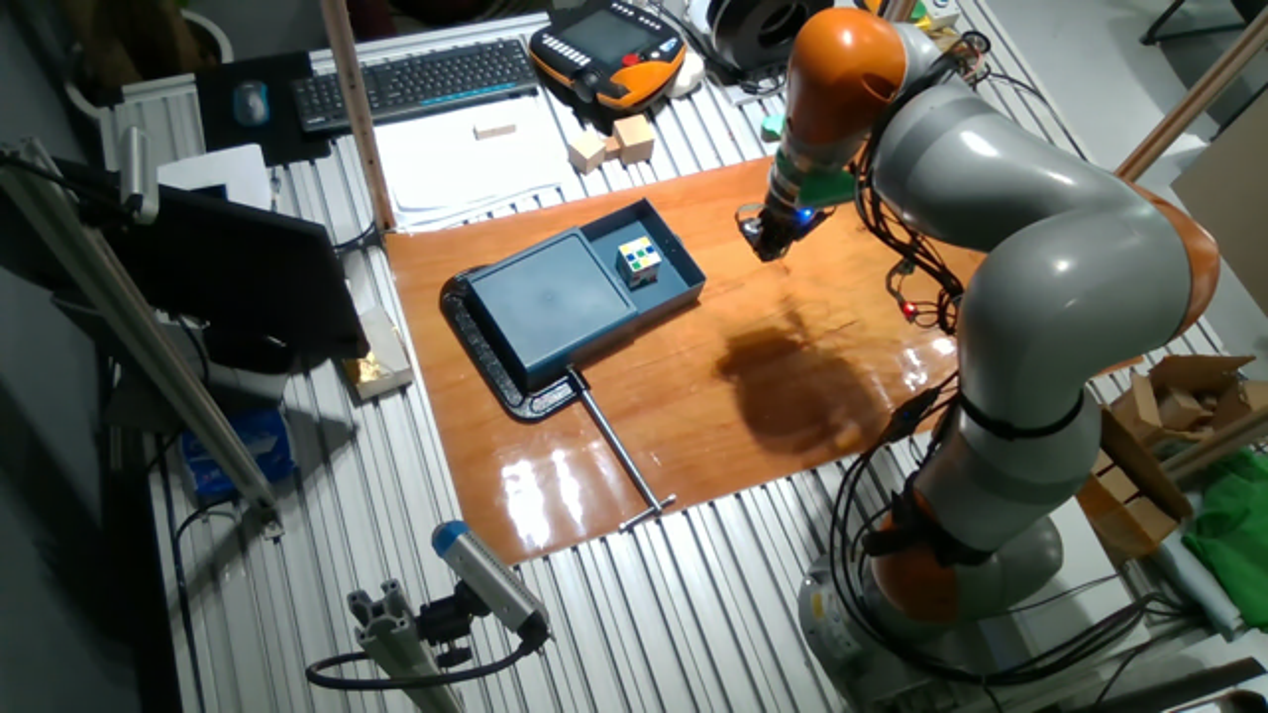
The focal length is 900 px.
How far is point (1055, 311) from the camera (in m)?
0.70
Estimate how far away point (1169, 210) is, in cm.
75.1
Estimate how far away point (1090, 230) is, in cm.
72.4
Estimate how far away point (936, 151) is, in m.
0.84
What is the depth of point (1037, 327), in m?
0.70
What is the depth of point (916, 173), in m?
0.85
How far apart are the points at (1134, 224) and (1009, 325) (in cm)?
13.0
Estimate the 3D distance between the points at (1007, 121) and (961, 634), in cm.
54.4
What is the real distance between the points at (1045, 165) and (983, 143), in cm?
5.7
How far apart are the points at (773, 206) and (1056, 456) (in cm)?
53.4
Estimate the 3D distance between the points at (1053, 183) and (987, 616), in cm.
46.2
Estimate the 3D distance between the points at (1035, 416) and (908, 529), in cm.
22.7
